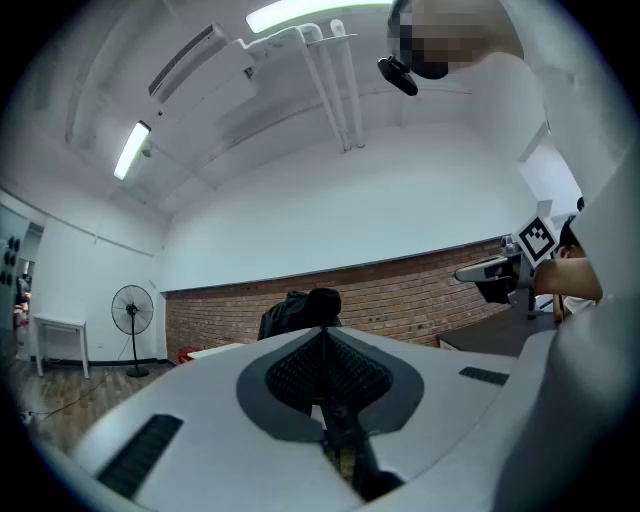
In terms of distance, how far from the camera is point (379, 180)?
53.45 inches

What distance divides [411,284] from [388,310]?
0.290 m

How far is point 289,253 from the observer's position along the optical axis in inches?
55.87

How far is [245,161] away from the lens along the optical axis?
178.3 cm

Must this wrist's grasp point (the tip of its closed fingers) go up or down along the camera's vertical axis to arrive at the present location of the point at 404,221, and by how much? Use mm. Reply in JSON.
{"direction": "up", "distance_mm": 354}

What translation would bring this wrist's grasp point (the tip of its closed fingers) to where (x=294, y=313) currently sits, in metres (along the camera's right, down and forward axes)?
(-0.112, 0.172, 0.453)

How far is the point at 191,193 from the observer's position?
6.615ft

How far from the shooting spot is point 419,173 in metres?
1.265

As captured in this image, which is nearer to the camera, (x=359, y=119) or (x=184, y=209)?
(x=359, y=119)

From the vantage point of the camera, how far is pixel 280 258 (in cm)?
143.1

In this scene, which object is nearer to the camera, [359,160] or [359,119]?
[359,119]

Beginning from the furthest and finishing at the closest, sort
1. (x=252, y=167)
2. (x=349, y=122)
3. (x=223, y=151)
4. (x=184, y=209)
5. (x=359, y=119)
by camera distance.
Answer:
(x=184, y=209), (x=252, y=167), (x=223, y=151), (x=349, y=122), (x=359, y=119)

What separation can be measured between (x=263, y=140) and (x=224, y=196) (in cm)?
100.1

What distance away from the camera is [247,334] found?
4.674ft

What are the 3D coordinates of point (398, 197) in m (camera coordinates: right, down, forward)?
(0.719, -0.545, 1.268)

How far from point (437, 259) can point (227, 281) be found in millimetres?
2134

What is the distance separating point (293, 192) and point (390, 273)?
1297 millimetres

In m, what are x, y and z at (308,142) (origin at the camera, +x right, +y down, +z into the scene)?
(-0.165, -1.470, 1.684)

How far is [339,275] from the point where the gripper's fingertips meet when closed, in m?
1.236

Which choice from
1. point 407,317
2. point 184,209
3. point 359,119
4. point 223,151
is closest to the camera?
point 407,317

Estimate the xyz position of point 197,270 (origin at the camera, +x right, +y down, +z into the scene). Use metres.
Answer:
(-1.717, 0.204, 1.751)

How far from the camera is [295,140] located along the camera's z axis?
64.32 inches

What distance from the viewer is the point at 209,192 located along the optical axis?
211.2 cm

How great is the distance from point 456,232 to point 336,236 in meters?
1.087

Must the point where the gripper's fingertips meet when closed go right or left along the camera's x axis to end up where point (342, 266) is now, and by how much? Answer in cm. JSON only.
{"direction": "right", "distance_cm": 17.1}

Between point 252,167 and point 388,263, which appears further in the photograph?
point 252,167

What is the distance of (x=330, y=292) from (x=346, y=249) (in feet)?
2.502
